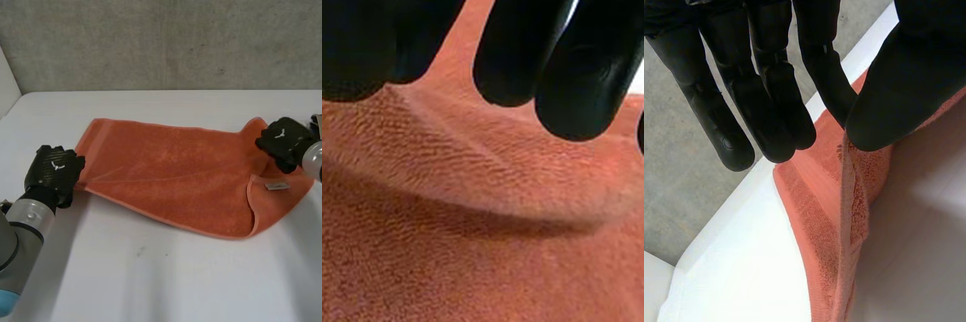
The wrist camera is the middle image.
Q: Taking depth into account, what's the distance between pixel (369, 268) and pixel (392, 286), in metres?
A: 0.010 metres.
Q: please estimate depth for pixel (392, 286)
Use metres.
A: 0.218 metres.
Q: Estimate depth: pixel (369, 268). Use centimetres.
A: 21.4 centimetres.
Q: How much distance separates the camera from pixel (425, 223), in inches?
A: 9.3 inches.
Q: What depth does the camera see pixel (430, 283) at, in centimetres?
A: 23.0 centimetres.
